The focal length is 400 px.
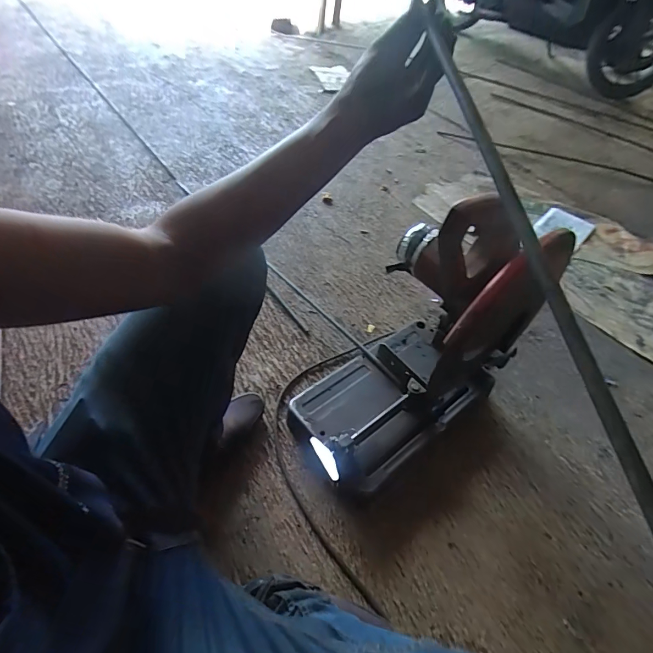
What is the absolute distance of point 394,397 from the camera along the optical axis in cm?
86.8

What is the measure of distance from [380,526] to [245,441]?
321mm

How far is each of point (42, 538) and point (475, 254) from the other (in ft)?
2.15

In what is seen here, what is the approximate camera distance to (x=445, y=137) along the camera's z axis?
2152 millimetres

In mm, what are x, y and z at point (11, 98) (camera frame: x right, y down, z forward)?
(-1391, -1007, 1771)

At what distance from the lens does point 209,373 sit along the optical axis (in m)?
0.61

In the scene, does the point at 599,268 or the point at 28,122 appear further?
the point at 28,122

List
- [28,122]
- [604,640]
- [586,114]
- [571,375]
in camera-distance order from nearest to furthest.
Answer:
[604,640] < [571,375] < [28,122] < [586,114]

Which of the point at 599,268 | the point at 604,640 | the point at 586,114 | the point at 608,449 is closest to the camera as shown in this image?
the point at 604,640

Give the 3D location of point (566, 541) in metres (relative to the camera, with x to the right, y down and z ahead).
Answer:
(0.482, 0.432, 0.805)

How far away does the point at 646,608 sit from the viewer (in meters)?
0.73

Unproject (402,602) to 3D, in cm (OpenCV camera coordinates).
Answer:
(13.2, 48.1, 69.9)

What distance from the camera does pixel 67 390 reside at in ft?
3.00

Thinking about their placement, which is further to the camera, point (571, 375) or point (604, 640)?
point (571, 375)

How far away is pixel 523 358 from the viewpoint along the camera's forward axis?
3.711 ft

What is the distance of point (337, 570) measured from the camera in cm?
72.8

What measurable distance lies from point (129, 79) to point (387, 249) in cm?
175.7

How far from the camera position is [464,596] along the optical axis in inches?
28.31

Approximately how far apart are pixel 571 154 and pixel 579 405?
1620mm

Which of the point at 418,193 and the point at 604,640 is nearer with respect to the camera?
the point at 604,640

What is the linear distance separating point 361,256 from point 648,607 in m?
1.09

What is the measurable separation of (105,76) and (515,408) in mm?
2515

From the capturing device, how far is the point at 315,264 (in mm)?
1291
